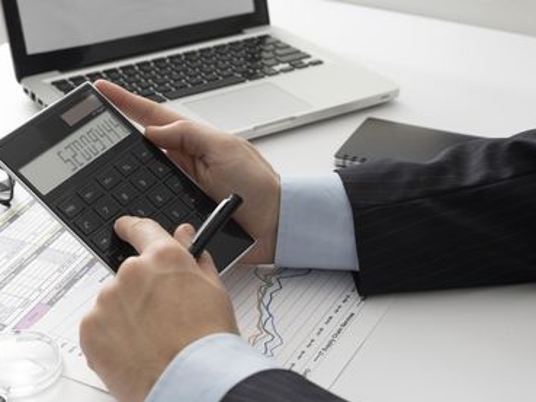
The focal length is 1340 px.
Operator: What depth would a depth sensor at the camera report for the laptop keyboard @ (x=204, y=70)?
Robot: 47.3 in
Operator: Please compare the calculator @ (x=106, y=179) and the spiral notebook @ (x=394, y=142) and say which is nearer to the camera.
Robot: the calculator
Operator: Give me the direct distance from the laptop keyboard @ (x=204, y=70) to the spiral notebook @ (x=394, y=142).
Robot: 8.2 in
Operator: Does pixel (x=520, y=205) lie beyond 70 in of the camera?
Robot: no
